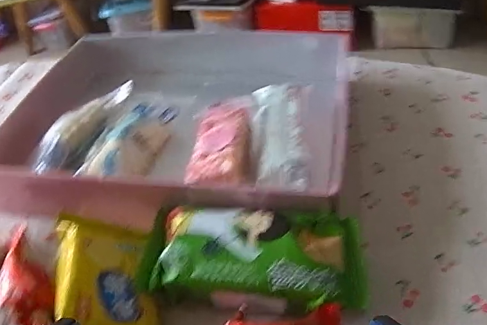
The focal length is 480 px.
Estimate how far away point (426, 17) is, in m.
0.995
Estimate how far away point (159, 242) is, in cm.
26.7
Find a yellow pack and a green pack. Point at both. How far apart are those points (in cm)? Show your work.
Yellow pack: at (94, 281), depth: about 24.2 cm
Green pack: at (301, 258), depth: about 22.9 cm
Offset across the image: about 10.6 cm
Depth offset = 24.2 - 22.9 = 1.3 cm
Total distance = sqrt(offset across the image^2 + depth offset^2) = sqrt(10.6^2 + 1.3^2) = 10.7 cm
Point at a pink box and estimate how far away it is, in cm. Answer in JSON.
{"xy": [198, 69], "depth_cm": 43.3}
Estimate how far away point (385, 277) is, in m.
0.262
